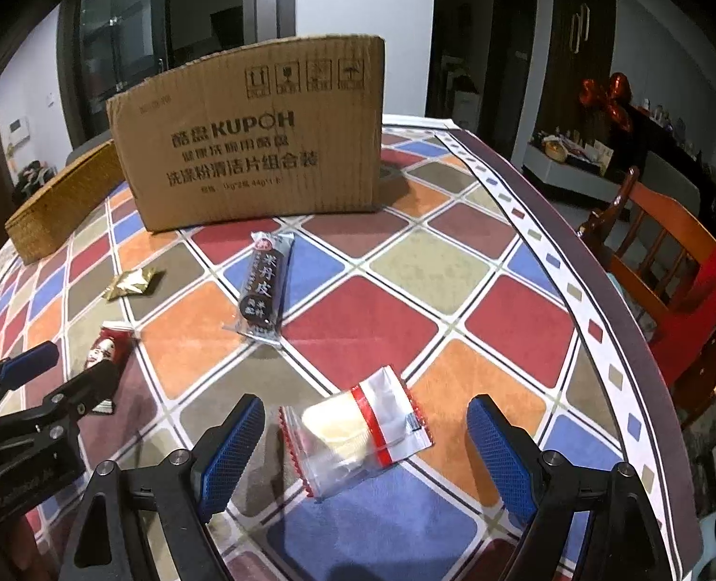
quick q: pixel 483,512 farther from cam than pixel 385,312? No
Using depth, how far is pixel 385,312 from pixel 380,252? 0.057 m
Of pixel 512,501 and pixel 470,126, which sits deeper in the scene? Pixel 470,126
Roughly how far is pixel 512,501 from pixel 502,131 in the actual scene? 3.194 m
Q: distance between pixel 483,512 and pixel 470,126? 3.698 m
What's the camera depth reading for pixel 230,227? 0.241 m
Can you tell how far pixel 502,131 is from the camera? 2.380 m
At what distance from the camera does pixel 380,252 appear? 0.210 m
